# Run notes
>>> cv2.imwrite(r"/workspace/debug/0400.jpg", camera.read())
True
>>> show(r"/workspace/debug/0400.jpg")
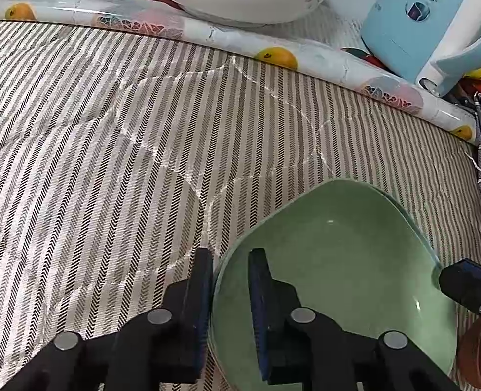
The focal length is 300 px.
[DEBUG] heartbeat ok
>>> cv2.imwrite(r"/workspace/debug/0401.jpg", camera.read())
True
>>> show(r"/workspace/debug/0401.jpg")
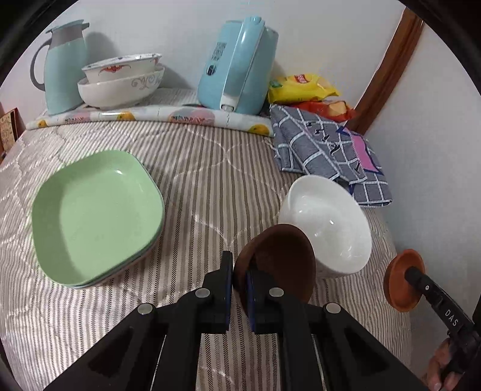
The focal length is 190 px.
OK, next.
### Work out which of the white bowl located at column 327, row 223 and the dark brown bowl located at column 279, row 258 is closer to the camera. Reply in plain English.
The dark brown bowl.

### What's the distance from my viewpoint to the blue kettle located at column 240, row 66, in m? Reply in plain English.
Somewhere near 0.226 m.

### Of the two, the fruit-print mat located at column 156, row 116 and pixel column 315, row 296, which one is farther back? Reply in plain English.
The fruit-print mat located at column 156, row 116 is deeper.

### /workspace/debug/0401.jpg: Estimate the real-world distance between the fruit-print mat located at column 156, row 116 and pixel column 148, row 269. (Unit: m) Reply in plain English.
Around 0.251 m, point to point.

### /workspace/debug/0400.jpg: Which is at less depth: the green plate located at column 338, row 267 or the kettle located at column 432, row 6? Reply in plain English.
I'd say the green plate.

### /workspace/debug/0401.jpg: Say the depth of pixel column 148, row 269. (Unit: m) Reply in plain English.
0.152 m or so.

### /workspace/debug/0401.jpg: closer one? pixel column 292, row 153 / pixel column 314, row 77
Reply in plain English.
Pixel column 292, row 153.

